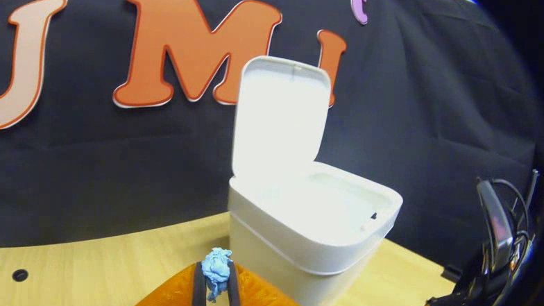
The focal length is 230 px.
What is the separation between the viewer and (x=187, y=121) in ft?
1.504

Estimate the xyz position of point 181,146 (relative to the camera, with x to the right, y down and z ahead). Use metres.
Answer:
(-0.203, -0.020, 0.472)

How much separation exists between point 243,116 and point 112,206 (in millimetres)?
395

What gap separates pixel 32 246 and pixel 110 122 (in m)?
0.475

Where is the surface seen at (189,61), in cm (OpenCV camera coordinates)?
(-15.5, -21.6, 39.5)

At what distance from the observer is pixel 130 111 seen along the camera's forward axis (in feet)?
1.179

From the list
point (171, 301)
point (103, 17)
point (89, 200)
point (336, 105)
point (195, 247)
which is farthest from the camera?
point (336, 105)

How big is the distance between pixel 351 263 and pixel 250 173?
21.2 cm

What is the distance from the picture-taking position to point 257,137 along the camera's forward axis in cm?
33.1

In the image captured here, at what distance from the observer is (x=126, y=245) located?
43.1 cm

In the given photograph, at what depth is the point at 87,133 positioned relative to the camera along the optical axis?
1.022ft

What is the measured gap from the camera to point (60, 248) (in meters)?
0.318

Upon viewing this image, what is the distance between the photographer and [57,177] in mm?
286

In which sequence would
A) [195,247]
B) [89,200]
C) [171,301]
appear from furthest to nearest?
[195,247] > [89,200] > [171,301]

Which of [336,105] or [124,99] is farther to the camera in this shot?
[336,105]

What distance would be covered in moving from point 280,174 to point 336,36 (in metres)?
0.649

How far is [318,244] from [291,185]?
0.203 m

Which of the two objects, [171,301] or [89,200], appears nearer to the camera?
[171,301]

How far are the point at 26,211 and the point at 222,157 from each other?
0.526m

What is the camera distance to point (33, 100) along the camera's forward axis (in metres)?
0.206

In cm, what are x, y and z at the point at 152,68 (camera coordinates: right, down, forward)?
(-21.5, -19.1, 35.1)

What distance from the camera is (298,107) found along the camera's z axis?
362 mm
